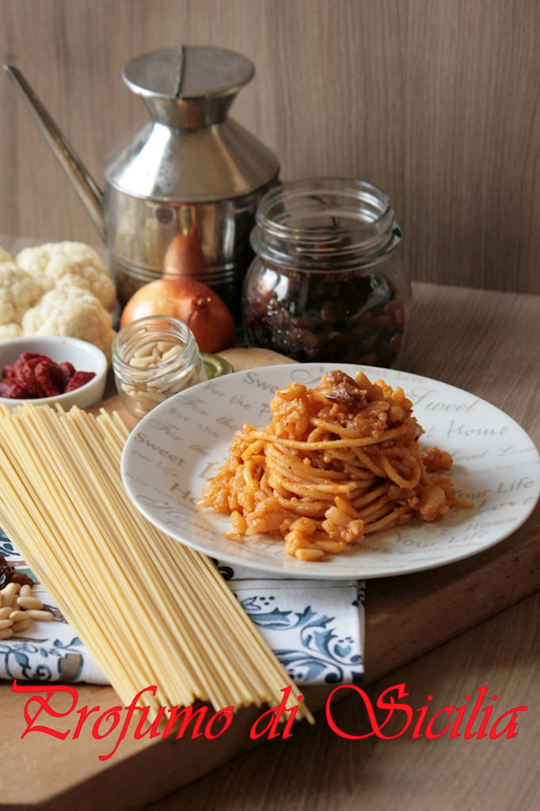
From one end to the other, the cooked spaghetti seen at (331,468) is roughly 123 mm.
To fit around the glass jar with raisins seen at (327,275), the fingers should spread 94 mm.
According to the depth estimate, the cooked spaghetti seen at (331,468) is 687 mm from the camera.
